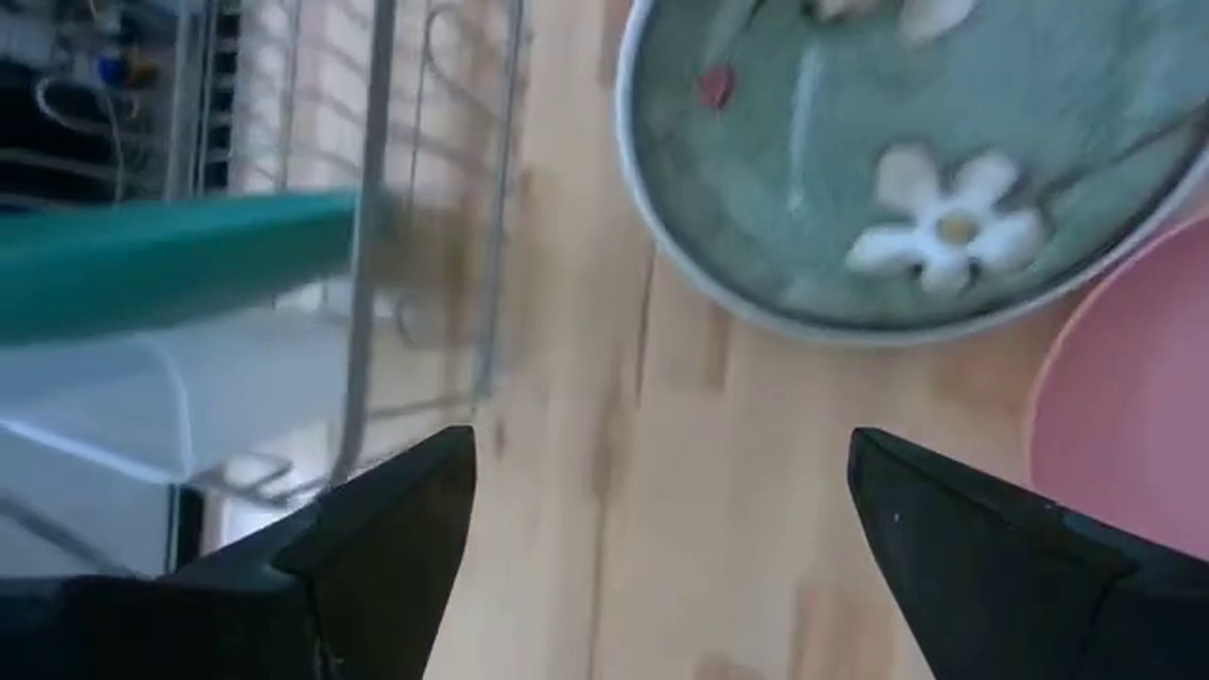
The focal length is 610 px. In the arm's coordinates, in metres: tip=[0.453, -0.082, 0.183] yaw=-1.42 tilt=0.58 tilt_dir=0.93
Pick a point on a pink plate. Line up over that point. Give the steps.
Pink plate: pixel (1119, 414)
Spot straight below the gripper: (806, 408)
Error right in the image ≈ 0.111 m
Error up in the image ≈ 0.000 m
Image right, in the arm's axes = (cos(yaw), sin(yaw)) = (cos(-1.42), sin(-1.42)) = (0.150, -0.989)
Image up, in the arm's axes = (-sin(yaw), cos(yaw)) = (0.989, 0.150)
Move = error right × image right + error up × image up = 0.111 × (0.150, -0.989) + 0.000 × (0.989, 0.150) = (0.017, -0.110) m
New position = tip + move = (0.453, -0.082) + (0.017, -0.110) = (0.470, -0.192) m
Length of the move = √(0.017² + (-0.110)²) = 0.111 m
Already lined up (within 0.02 m)? 0.111 ≥ 0.02, so no
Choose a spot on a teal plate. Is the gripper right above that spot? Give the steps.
Teal plate: pixel (1064, 84)
Spot straight below the gripper: (806, 408)
Error right in the image ≈ 0.096 m
Error up in the image ≈ 0.121 m
Image right, in the arm's axes = (cos(yaw), sin(yaw)) = (cos(-1.42), sin(-1.42)) = (0.150, -0.989)
Image up, in the arm's axes = (-sin(yaw), cos(yaw)) = (0.989, 0.150)
Move = error right × image right + error up × image up = 0.096 × (0.150, -0.989) + 0.121 × (0.989, 0.150) = (0.134, -0.077) m
New position = tip + move = (0.453, -0.082) + (0.134, -0.077) = (0.587, -0.159) m
Length of the move = √(0.134² + (-0.077)²) = 0.155 m
Lined up (within 0.02 m)? 0.155 ≥ 0.02, so no
